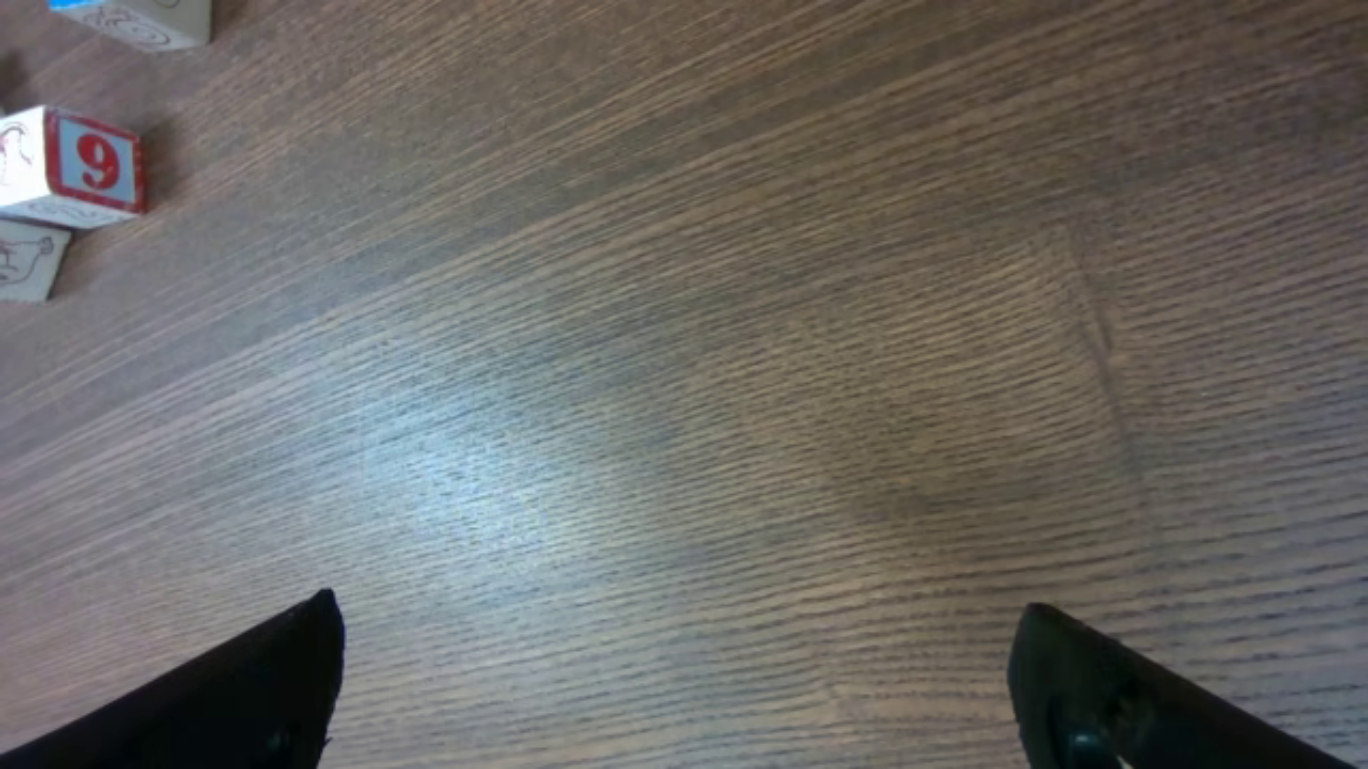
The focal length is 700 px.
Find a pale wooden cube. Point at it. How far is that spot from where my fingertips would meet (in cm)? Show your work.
Where the fingertips would meet: pixel (676, 637), depth ≈ 9.5 cm
Pale wooden cube: pixel (73, 182), depth ≈ 22.4 cm
Ahead = object depth - fingertip depth = 22.4 - 9.5 = 12.9 cm
Right of the fingertips ≈ -19.7 cm
Down from the fingertips ≈ -10.0 cm
Straight-line distance = √(ahead² + right² + down²) = √(12.9² + (-19.7)² + (-10.0)²) = 25.6 cm
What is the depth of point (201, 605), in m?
0.234
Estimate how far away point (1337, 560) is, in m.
0.136
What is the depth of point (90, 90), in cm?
25.4
